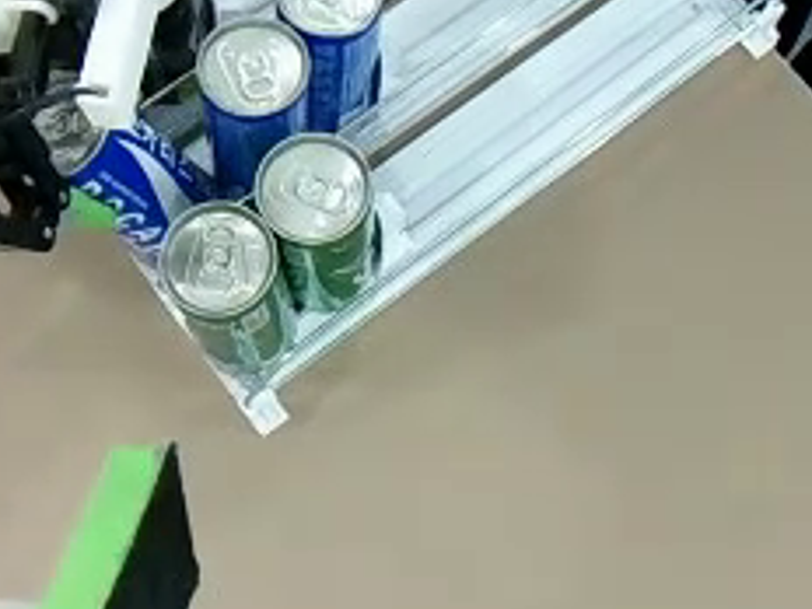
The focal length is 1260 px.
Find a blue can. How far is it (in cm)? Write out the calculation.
Position in the image: (250, 68)
Opposite edges: (204, 110), (306, 110)
Apparent span = 306 - 204 = 102 px
Real span ~ 4.7 cm
Distance from the camera = focal length * real span / apparent span = 1260 * 4.7 / 102 = 58.1 cm
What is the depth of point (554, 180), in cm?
70.4
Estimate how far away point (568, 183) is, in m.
0.706
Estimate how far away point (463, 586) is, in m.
0.620
